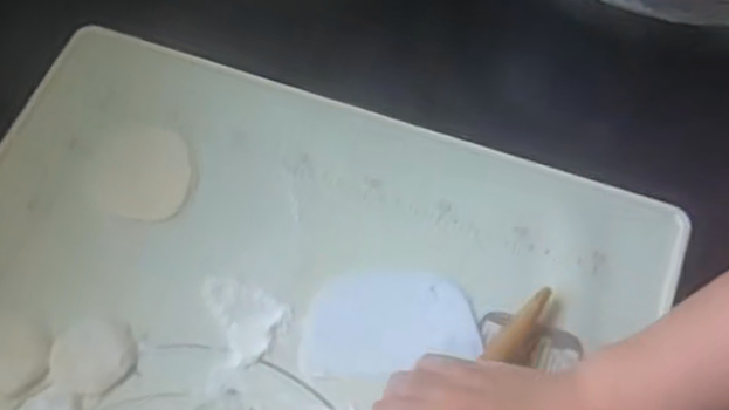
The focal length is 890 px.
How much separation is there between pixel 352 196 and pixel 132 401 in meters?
0.184

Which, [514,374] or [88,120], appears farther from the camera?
[88,120]

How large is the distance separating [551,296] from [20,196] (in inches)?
13.61

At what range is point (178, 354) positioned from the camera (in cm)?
52.8

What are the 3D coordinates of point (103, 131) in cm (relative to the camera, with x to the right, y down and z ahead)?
(-18.0, -5.0, 60.5)

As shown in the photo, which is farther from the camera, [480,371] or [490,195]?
[490,195]

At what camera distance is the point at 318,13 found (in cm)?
67.2

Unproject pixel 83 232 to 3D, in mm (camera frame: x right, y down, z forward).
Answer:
(-179, 18, 560)

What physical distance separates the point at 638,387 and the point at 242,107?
12.54 inches

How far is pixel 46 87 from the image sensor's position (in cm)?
62.1

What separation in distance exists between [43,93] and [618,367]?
426 millimetres

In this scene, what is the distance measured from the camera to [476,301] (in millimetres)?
538

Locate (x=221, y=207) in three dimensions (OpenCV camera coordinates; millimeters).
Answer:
(-92, 2, 571)

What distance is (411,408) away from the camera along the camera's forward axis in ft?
1.509

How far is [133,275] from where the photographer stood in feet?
1.803

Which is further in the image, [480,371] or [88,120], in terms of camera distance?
[88,120]

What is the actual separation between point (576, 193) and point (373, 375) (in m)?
0.173

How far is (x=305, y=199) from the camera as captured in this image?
570 mm

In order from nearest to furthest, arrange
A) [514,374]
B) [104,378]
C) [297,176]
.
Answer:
[514,374]
[104,378]
[297,176]

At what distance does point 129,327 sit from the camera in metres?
0.536

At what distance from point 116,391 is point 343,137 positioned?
21.4 cm

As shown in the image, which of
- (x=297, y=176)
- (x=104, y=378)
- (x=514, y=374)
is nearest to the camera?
(x=514, y=374)

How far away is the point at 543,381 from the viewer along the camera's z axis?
17.82 inches
